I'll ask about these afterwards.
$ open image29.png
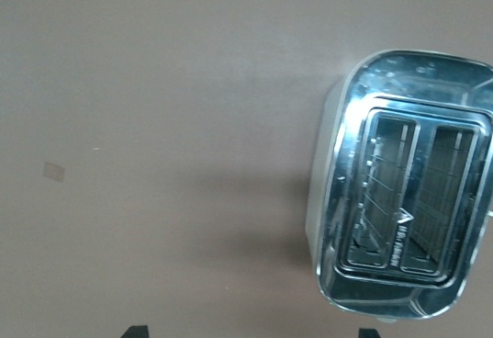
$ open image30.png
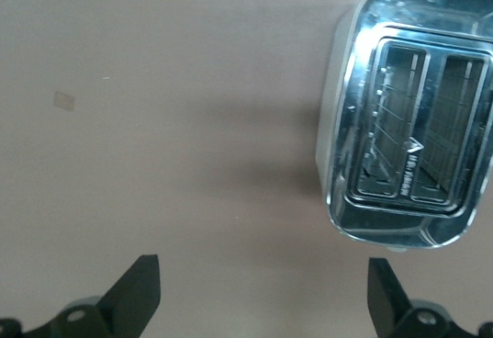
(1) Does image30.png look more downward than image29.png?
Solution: Yes.
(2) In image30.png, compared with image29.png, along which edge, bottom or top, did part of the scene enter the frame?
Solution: Bottom.
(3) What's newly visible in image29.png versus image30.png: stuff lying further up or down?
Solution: Up.
